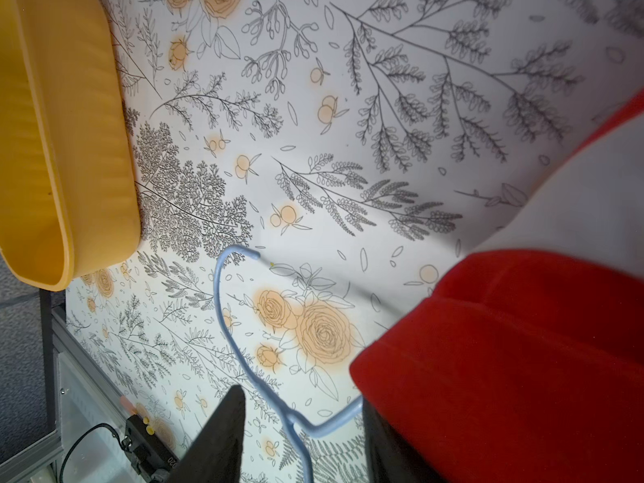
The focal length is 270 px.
Prompt: Which is closest to the camera between the point at [81, 205] and the point at [168, 397]?
Response: point at [81, 205]

Prompt: If I drew a straight line from the point at [116, 109] to the point at [553, 175], how long would it be, in mm?
Response: 294

Prompt: Find the depth of the point at [116, 109]. Answer in mm.
Response: 216

Prompt: Camera-wise, the point at [2, 36] or the point at [553, 175], which is closer?
Response: point at [553, 175]

Prompt: What's nearer the camera in this picture, the point at [102, 435] or the point at [123, 336]?
Response: point at [123, 336]

Prompt: What distance separates the point at [123, 336] from the point at [2, 36], in mm?
Response: 306

